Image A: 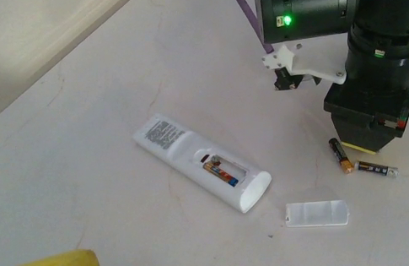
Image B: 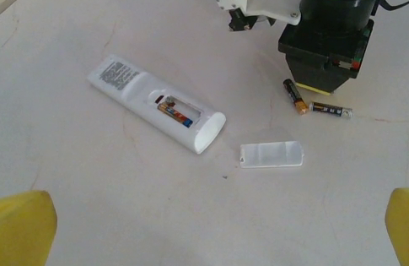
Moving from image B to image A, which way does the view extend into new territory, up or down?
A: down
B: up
B
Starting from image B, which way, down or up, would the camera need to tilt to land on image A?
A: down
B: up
B
